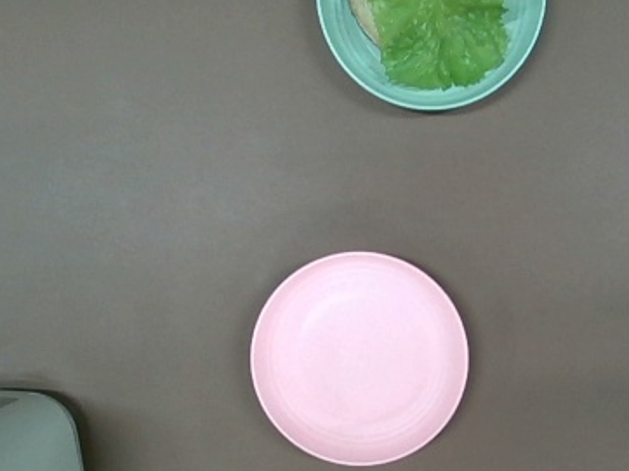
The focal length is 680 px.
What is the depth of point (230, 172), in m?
0.619
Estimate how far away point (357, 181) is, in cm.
62.1
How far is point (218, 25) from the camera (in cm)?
60.2
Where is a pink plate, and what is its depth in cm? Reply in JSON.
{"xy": [358, 336], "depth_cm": 63.6}
